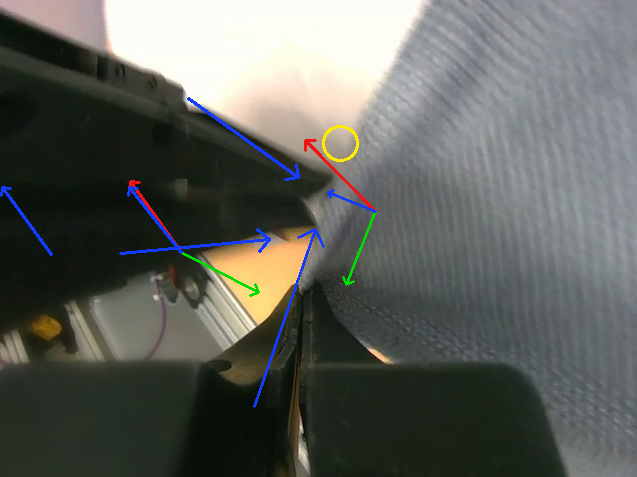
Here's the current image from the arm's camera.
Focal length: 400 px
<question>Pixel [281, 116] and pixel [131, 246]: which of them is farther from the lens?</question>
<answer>Pixel [281, 116] is more distant.</answer>
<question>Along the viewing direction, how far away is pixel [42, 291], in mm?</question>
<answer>Somewhere near 81 mm.</answer>
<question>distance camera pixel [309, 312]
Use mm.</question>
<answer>It's roughly 111 mm from the lens.</answer>
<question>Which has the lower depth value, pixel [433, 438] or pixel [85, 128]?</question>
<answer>Pixel [433, 438] is nearer the lens.</answer>
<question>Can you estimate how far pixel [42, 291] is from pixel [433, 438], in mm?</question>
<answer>Approximately 84 mm.</answer>
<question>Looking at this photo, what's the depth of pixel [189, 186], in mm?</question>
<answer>Maybe 106 mm.</answer>
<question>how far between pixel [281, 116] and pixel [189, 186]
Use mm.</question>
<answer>That's roughly 225 mm.</answer>
